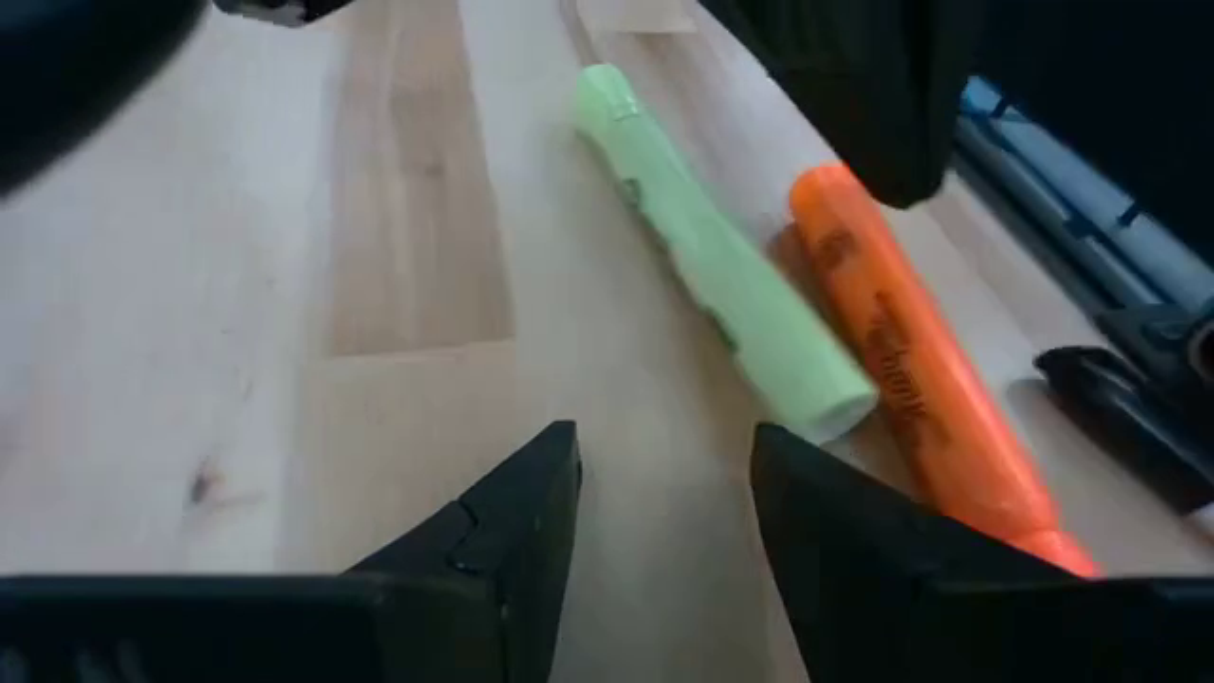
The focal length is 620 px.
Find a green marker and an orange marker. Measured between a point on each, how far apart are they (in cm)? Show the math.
Green marker: pixel (807, 378), depth ~ 11.2 cm
Orange marker: pixel (955, 435), depth ~ 11.0 cm
Difference across the image ~ 2.8 cm
Depth difference = 11.2 - 11.0 = 0.2 cm
Straight-line distance = sqrt(difference across the image**2 + depth difference**2) = sqrt(2.8**2 + 0.2**2) = 2.8 cm
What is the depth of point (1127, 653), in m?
0.038
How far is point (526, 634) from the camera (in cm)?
7.0
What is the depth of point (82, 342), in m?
0.110
